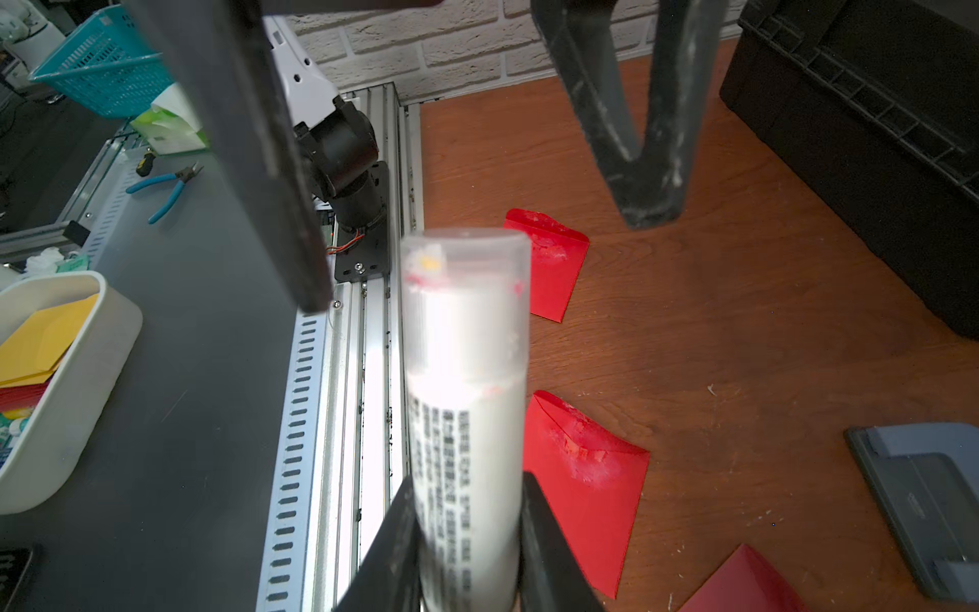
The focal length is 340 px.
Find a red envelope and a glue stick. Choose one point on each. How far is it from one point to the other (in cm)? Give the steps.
Red envelope: pixel (586, 466), depth ≈ 30.0 cm
Glue stick: pixel (464, 269), depth ≈ 5.8 cm
Gap in the image plane ≈ 17.3 cm
Depth gap = 30.0 - 5.8 = 24.2 cm
Total distance = √(gap in the image plane² + depth gap²) = √(17.3² + 24.2²) = 29.7 cm
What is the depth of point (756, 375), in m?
0.316
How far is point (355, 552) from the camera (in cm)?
29.6
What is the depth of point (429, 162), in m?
0.507
